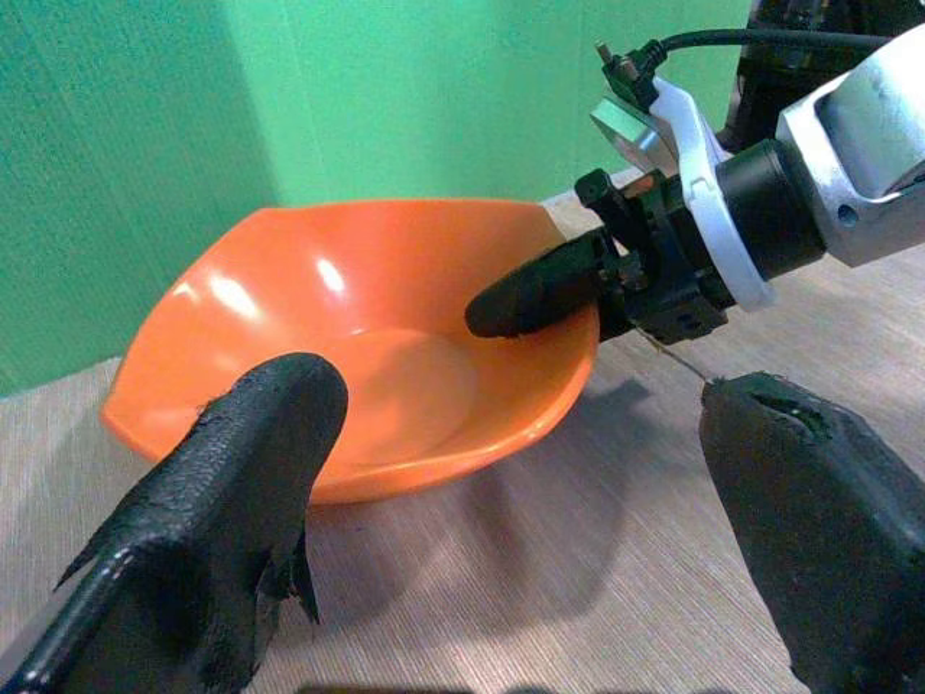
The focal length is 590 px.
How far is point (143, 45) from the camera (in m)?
0.253
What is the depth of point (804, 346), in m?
0.288
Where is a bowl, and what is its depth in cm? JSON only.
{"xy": [364, 285], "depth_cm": 31.5}
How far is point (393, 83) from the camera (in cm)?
31.9
